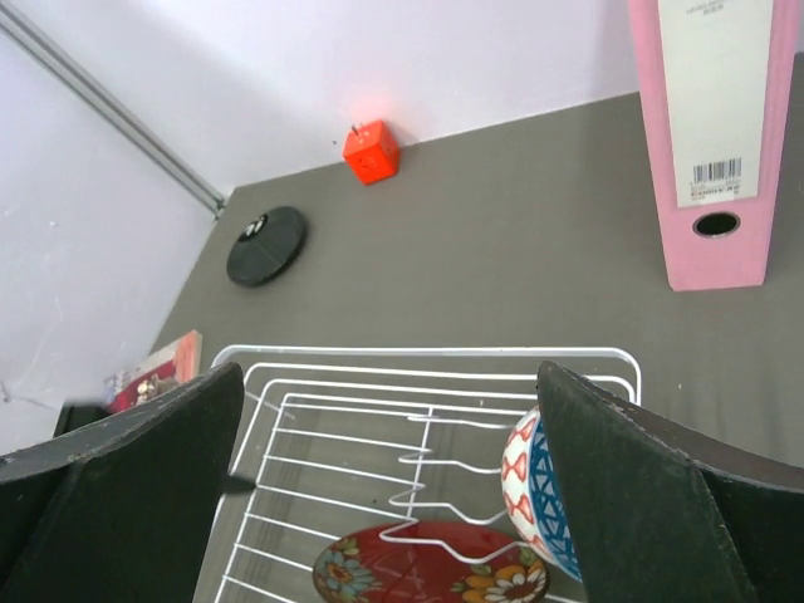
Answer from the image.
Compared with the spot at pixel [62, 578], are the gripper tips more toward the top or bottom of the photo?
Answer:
top
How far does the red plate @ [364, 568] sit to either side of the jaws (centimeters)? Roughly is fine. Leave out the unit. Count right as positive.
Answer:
-2
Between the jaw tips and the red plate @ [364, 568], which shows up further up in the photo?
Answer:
the jaw tips
